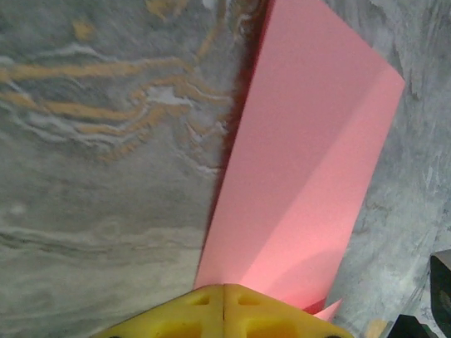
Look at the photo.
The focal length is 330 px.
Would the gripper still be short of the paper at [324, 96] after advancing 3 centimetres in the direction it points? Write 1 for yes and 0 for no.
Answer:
1
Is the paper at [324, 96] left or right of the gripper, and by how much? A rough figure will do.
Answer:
Right by 3 centimetres
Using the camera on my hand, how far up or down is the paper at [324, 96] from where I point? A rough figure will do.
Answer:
Up by 5 centimetres
